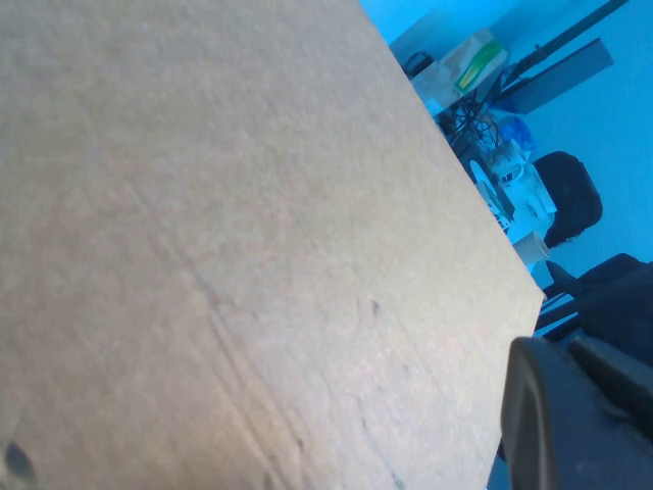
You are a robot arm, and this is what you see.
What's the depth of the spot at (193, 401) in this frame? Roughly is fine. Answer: 13 centimeters
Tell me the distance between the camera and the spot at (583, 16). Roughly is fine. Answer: 215 centimeters
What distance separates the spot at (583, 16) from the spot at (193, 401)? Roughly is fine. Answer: 238 centimeters
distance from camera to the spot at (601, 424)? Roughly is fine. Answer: 8 centimeters
